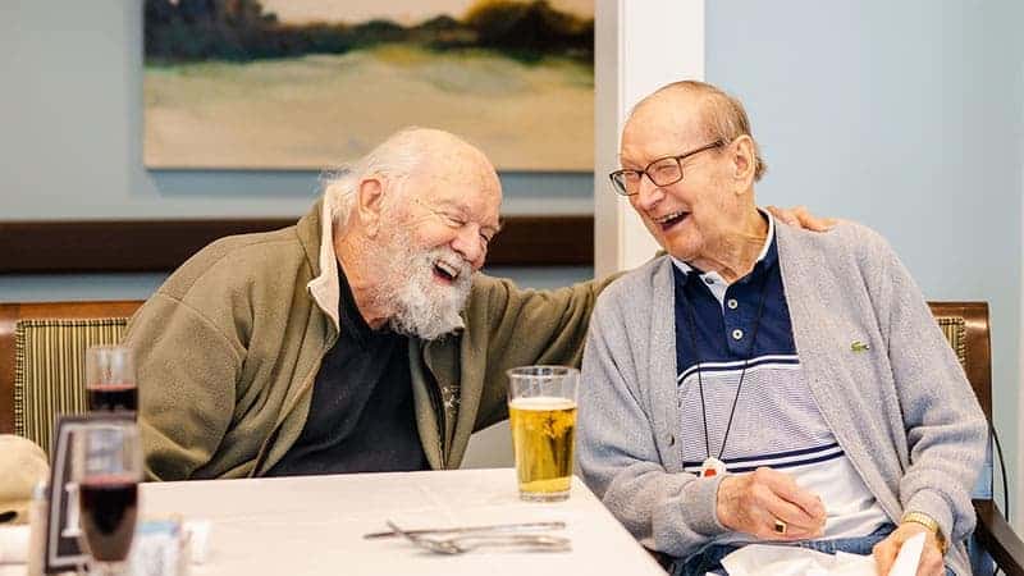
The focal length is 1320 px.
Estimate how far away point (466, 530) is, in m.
1.638
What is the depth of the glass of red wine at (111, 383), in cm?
158.4
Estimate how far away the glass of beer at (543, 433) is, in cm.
179.5
